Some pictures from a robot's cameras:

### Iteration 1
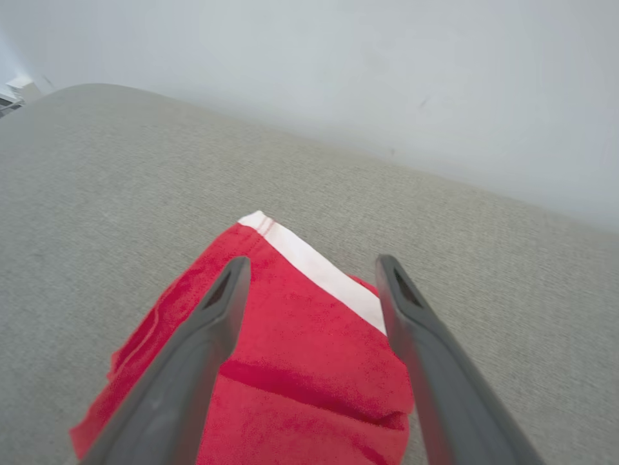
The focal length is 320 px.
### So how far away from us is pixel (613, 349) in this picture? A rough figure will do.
20 centimetres


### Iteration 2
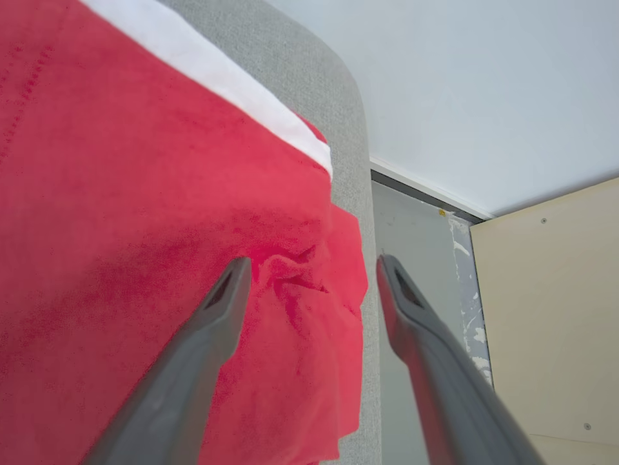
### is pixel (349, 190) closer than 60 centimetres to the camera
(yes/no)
yes

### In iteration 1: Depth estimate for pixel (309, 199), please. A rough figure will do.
31 centimetres

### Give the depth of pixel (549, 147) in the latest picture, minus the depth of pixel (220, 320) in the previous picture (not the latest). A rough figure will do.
53 centimetres

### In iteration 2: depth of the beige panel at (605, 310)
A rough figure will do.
54 centimetres

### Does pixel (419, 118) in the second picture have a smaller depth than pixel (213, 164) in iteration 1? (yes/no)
no

